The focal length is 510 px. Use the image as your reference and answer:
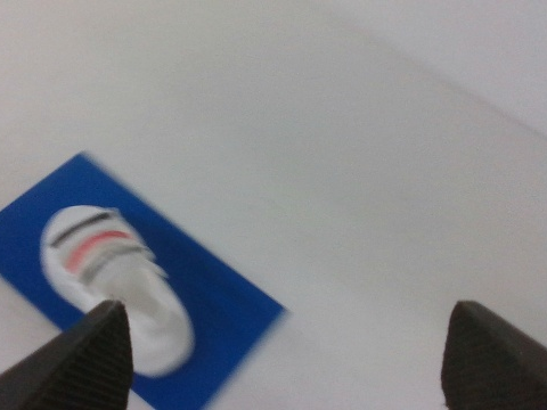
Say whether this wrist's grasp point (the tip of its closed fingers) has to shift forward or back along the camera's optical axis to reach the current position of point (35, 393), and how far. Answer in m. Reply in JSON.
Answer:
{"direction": "back", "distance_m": 0.042}

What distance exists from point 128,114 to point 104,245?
0.491ft

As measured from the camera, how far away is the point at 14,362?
11.76 inches

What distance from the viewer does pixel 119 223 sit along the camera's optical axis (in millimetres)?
313

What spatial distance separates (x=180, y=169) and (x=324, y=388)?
0.614 ft

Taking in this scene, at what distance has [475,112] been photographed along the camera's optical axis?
47.3cm

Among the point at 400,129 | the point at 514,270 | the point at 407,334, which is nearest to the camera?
the point at 407,334

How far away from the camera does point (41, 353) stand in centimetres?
9.0

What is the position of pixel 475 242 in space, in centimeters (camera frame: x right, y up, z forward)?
(15.3, -2.8, 39.9)

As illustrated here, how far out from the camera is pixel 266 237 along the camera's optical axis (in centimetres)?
36.9

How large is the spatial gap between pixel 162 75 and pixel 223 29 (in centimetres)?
8.2

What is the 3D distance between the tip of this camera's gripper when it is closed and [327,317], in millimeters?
232

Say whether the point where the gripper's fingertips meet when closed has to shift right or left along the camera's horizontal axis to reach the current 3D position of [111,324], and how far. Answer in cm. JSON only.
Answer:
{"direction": "left", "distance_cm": 3.5}

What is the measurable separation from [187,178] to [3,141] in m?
0.14

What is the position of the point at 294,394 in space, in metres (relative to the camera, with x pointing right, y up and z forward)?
(0.013, -0.115, 0.314)

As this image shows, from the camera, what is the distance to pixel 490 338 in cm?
9.9

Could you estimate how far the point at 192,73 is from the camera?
442 millimetres

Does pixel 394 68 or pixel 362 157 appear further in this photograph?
pixel 394 68

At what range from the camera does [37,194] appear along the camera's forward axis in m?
0.36

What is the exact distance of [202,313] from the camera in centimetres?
32.9

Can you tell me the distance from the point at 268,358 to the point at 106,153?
0.633 feet

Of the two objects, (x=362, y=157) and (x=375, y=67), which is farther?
(x=375, y=67)

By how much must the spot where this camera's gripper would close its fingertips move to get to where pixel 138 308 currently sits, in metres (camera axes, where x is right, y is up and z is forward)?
(-0.080, -0.027, 0.175)

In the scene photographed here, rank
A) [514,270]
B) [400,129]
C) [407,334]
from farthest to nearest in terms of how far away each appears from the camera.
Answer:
1. [400,129]
2. [514,270]
3. [407,334]

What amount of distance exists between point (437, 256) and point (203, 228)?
0.566ft

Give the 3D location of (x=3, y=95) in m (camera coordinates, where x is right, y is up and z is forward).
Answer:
(-0.210, 0.086, 0.395)

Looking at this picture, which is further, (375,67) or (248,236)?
(375,67)
